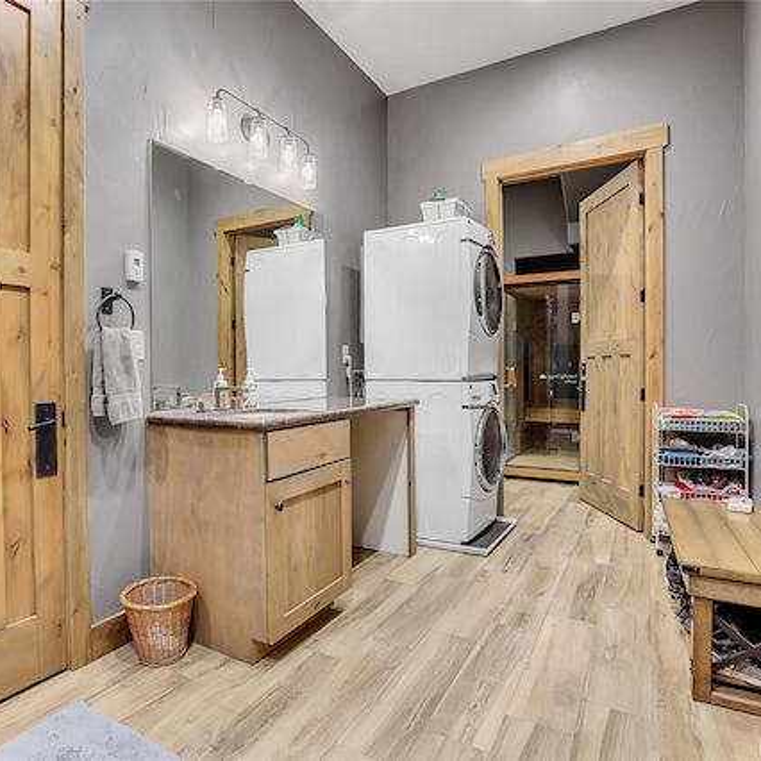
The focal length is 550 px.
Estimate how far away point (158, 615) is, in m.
1.911
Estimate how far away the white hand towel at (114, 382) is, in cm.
192.8
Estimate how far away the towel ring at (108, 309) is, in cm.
202.9
